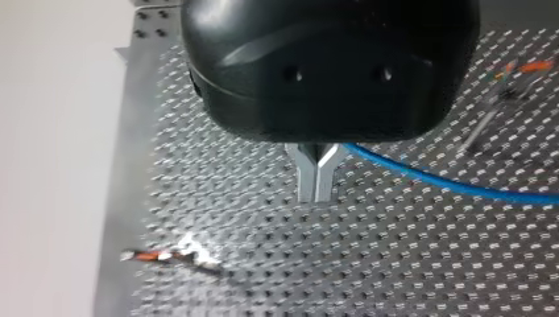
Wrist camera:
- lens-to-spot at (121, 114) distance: 20.2 in.
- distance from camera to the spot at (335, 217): 17.3 in.
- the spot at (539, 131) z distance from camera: 17.5 in.
